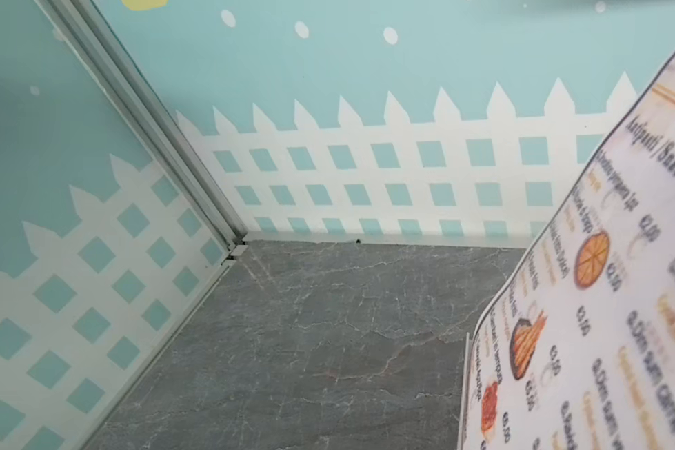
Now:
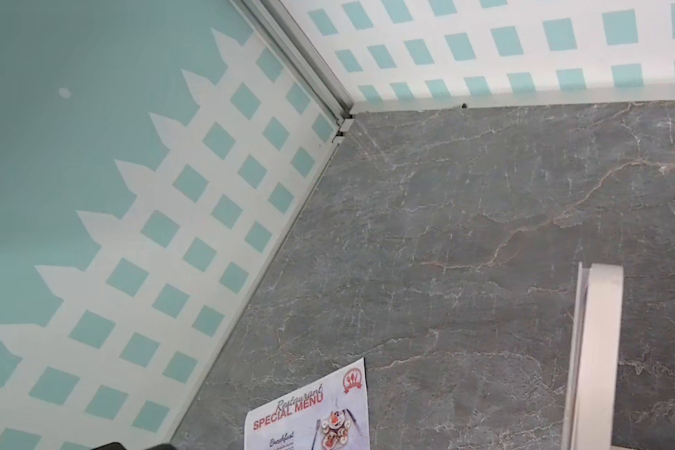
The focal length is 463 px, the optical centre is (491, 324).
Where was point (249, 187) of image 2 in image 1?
[123, 301]
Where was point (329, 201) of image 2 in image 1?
[216, 318]
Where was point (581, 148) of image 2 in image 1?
[461, 280]
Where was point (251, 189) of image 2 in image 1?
[124, 303]
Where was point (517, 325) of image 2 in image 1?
[407, 427]
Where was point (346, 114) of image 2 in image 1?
[239, 240]
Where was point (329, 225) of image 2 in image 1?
[214, 340]
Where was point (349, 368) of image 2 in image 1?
out of view
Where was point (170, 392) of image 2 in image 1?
out of view
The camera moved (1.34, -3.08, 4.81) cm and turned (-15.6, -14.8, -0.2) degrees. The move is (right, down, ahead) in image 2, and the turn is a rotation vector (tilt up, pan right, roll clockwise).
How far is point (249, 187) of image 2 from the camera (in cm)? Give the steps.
Match in image 1: (123, 301)
Lens distortion: small, but non-square pixels can throw off triangulation
Estimated depth ≈ 60.2 cm
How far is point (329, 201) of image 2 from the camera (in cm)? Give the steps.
Match in image 1: (216, 318)
Lens distortion: small, but non-square pixels can throw off triangulation
Estimated depth ≈ 56.0 cm
